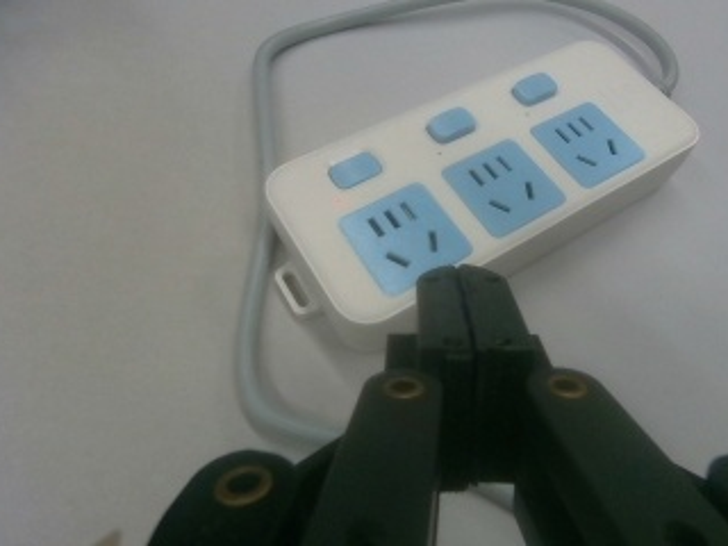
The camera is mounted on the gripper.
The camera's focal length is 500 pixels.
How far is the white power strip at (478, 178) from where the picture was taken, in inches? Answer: 7.1
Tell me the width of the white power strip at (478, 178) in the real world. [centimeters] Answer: 7.4
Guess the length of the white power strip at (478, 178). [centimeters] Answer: 17.6
